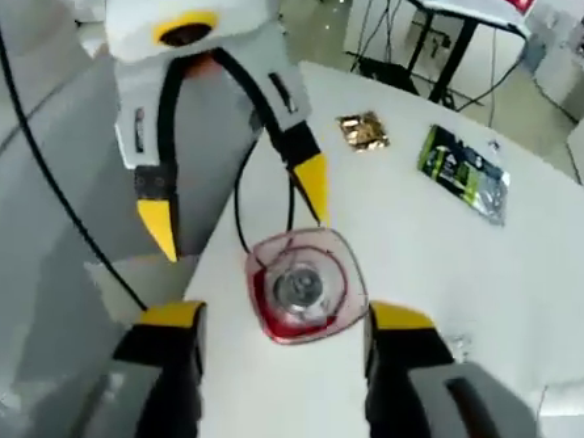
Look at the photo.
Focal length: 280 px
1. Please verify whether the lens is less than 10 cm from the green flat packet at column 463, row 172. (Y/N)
N
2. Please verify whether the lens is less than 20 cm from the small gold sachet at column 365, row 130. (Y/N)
N
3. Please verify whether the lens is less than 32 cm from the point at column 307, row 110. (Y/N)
Y
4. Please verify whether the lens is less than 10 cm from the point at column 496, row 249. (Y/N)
N
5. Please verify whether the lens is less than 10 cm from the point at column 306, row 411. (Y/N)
N
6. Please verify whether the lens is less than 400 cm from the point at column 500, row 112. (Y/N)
Y
